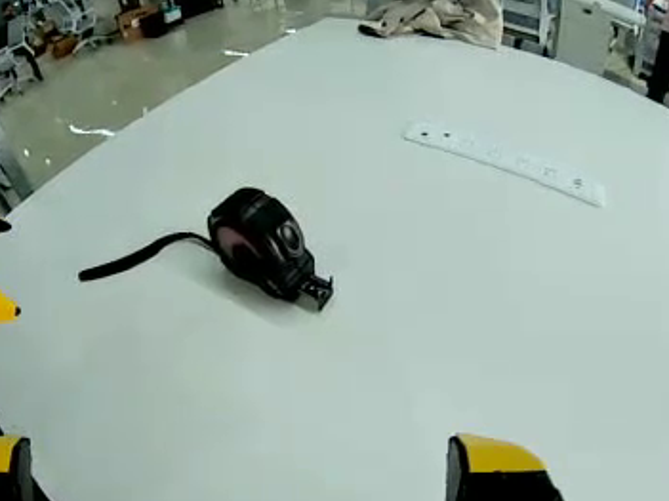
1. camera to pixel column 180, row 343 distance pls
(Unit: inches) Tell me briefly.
Pixel column 180, row 343 sits 12.6 in from the camera.
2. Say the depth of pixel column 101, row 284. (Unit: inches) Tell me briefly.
Pixel column 101, row 284 is at a depth of 14.4 in.
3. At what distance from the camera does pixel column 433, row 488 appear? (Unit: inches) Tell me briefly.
The camera is separated from pixel column 433, row 488 by 9.4 in.
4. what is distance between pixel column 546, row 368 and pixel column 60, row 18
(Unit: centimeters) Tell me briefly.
The distance from pixel column 546, row 368 to pixel column 60, row 18 is 569.7 cm.
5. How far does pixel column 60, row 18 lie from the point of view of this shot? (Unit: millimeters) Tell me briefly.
Pixel column 60, row 18 is at a depth of 3589 mm.
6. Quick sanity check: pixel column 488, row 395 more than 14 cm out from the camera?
Yes
